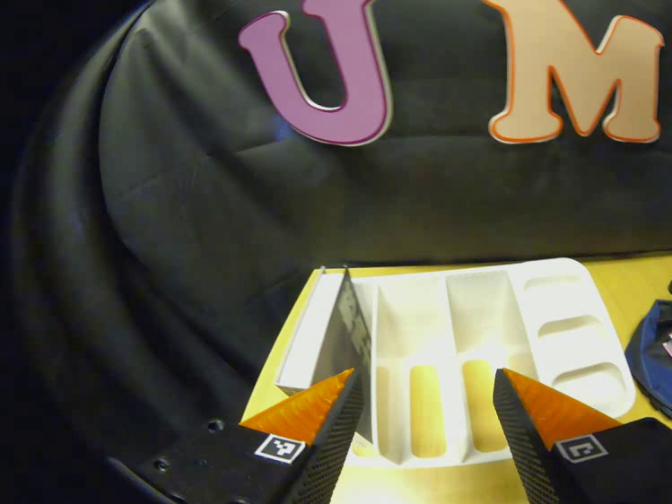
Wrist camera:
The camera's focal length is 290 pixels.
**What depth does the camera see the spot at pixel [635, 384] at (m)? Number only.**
0.205

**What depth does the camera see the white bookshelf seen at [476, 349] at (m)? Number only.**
0.379

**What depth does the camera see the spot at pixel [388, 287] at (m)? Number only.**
0.340

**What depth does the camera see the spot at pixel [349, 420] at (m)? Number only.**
0.113

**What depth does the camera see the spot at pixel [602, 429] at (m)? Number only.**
0.048

